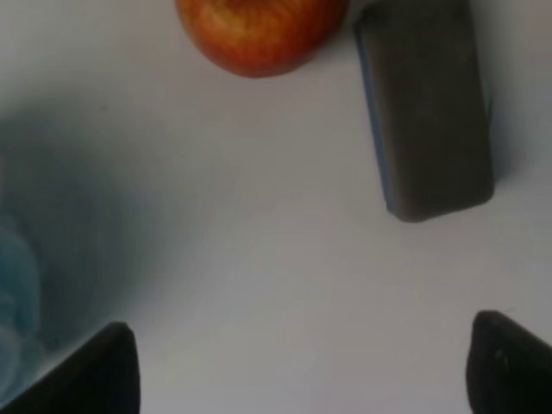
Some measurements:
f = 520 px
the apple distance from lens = 20.8 cm
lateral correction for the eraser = Right
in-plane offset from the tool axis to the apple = 1.1 cm left, then 6.0 cm up
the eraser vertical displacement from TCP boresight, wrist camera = 2.1 cm up
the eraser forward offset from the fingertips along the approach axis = 15.2 cm
